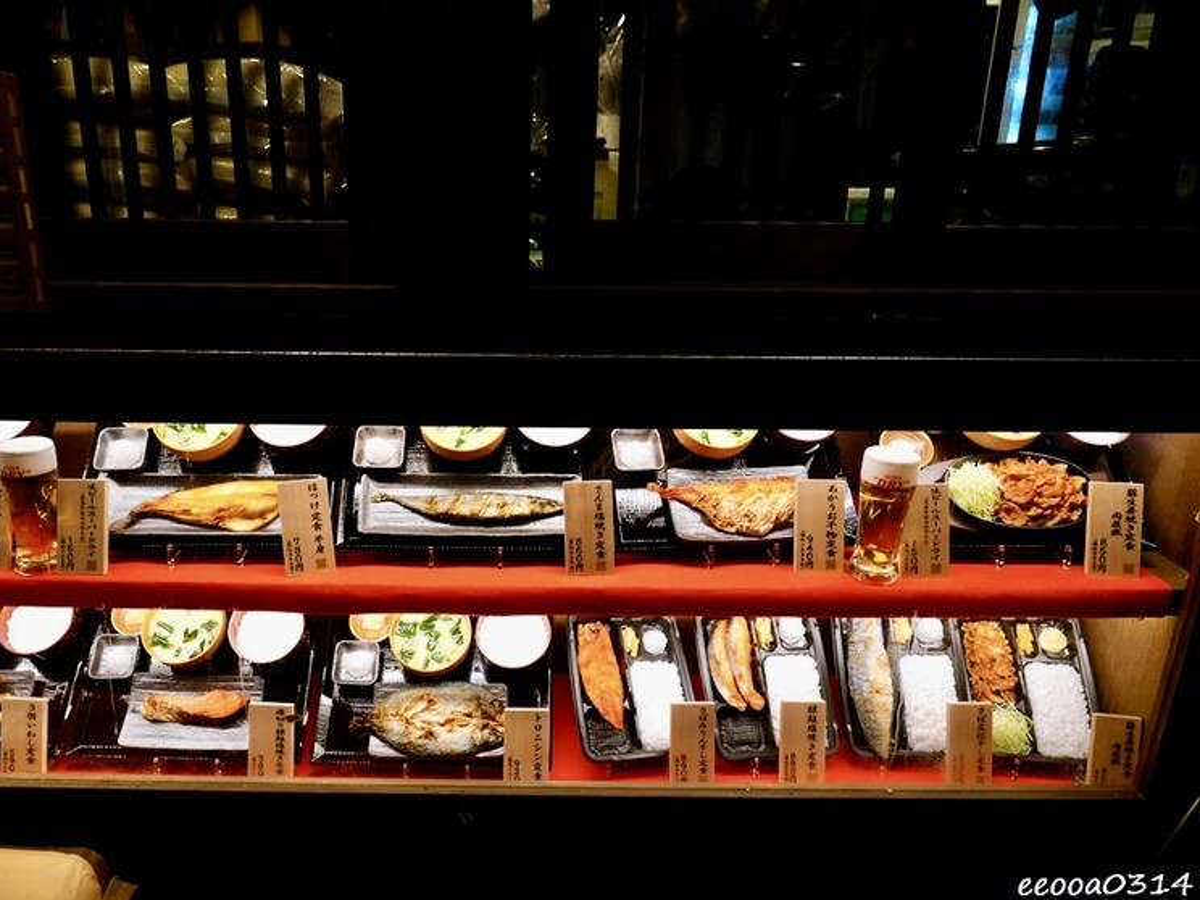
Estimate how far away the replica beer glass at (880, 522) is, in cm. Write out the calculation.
Edge pixels: (894, 444), (870, 582)
Physical span ≈ 17.7 cm
Span in pixels = √((894 − 870)² + (582 − 444)²) = 140 px
Focal length ≈ 910 px
Distance = focal length × physical span ÷ span in pixels = 910 × 17.7 ÷ 140 = 115.0 cm
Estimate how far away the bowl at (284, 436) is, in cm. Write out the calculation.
Edge pixels: (249, 429), (327, 430)
Physical span ≈ 11.2 cm
Span in pixels = √((327 − 249)² + (430 − 429)²) = 78 px
Distance = focal length × physical span ÷ span in pixels = 910 × 11.2 ÷ 78 = 130.7 cm
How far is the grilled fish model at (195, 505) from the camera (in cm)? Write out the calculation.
Edge pixels: (123, 516), (278, 516)
Physical span ≈ 20.8 cm
Span in pixels = 278 − 123 = 155 px
Distance = focal length × physical span ÷ span in pixels = 910 × 20.8 ÷ 155 = 122.1 cm
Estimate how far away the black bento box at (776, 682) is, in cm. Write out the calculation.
Edge pixels: (761, 616), (761, 764)
Physical span ≈ 21.8 cm
Span in pixels = 764 − 616 = 148 px
Distance = focal length × physical span ÷ span in pixels = 910 × 21.8 ÷ 148 = 134.0 cm
